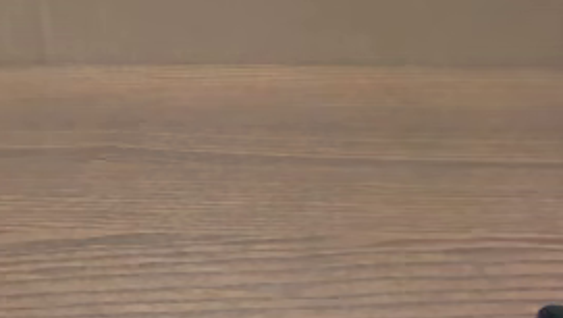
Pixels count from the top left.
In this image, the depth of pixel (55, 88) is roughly 57.3 cm.
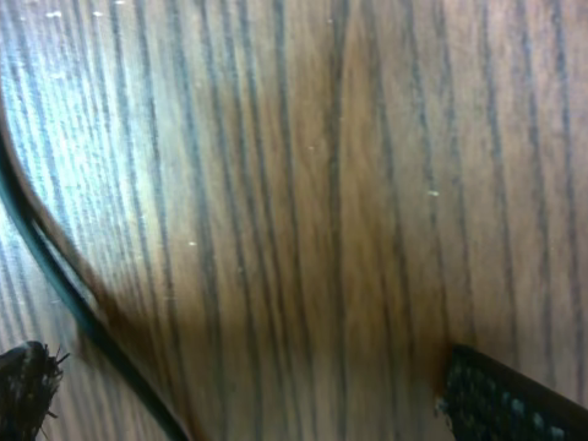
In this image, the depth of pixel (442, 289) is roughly 9.7 cm.
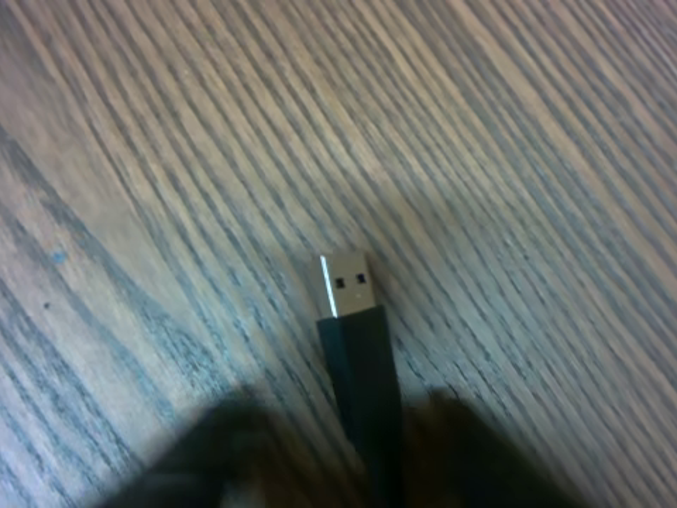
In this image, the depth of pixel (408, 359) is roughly 10.3 cm.
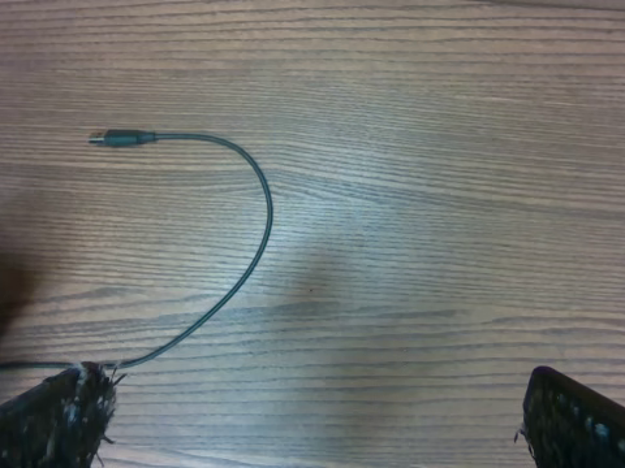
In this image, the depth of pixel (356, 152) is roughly 33.7 cm.
